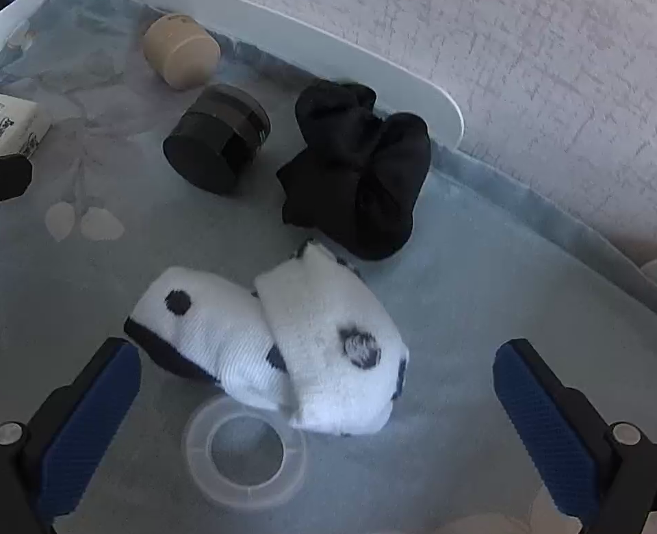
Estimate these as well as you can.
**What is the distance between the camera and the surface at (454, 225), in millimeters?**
165 millimeters

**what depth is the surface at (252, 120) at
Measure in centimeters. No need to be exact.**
16 centimeters

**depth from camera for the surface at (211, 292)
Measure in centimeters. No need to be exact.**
12 centimeters

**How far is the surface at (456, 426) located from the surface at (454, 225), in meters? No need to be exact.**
0.08 meters

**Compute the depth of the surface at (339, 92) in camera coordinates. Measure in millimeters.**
139 millimeters

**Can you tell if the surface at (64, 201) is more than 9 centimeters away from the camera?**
yes

